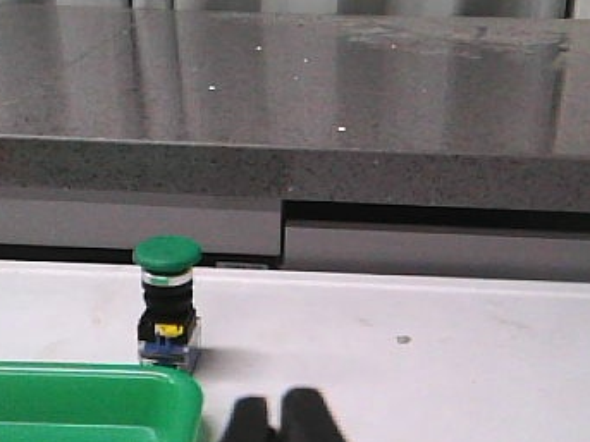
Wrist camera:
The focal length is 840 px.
Operator: Compute the depth of the spot at pixel (325, 11) in camera coordinates. Answer in millimetres.
Robot: 1148 millimeters from the camera.
Operator: Calculate the distance from the spot at pixel (491, 198) to the spot at pixel (203, 152). Answer in millimetres.
Robot: Close to 201 millimeters.
Operator: I'd like the distance from the camera to the spot at pixel (203, 152). Answer in millimetres.
Robot: 585 millimeters from the camera.
Operator: The spot at pixel (491, 198) vs the spot at pixel (515, 422): is the first one nearer the camera?
Robot: No.
Operator: i need the depth for the spot at pixel (461, 265)
Answer in millimetres.
Robot: 615 millimeters.
